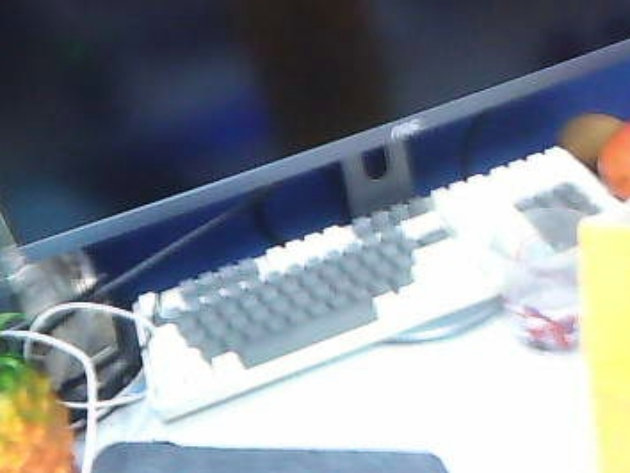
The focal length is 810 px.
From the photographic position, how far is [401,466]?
0.55 meters

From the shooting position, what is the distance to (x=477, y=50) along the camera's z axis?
63.0 centimetres

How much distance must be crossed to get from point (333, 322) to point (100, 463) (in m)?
0.21

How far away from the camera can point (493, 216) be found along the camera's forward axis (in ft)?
2.41

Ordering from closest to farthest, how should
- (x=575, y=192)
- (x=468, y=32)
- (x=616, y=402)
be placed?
(x=616, y=402)
(x=468, y=32)
(x=575, y=192)

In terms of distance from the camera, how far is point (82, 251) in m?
0.68

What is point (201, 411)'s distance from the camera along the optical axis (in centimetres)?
67.2

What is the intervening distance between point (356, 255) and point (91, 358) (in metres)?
0.25

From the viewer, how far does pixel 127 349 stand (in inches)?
27.90

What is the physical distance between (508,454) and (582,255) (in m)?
0.31

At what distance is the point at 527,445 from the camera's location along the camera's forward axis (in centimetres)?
57.1

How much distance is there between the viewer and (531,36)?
2.091ft

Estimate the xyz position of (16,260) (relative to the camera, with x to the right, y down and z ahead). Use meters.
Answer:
(-0.235, 0.019, 0.635)

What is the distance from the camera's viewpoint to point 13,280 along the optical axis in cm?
63.6

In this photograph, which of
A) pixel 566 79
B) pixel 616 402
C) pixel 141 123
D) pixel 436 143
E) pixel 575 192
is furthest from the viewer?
pixel 436 143

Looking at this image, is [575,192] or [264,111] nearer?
[264,111]

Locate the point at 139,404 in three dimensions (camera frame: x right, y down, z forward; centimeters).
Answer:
(-15.0, 14.4, 69.3)

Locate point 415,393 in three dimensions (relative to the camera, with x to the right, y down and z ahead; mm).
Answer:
(79, 123, 638)

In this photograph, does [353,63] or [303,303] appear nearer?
[353,63]

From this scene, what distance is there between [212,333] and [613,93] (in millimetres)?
482

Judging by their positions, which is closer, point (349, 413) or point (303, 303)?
point (349, 413)

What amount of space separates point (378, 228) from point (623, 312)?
0.46 metres

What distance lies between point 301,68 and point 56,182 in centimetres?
19.7
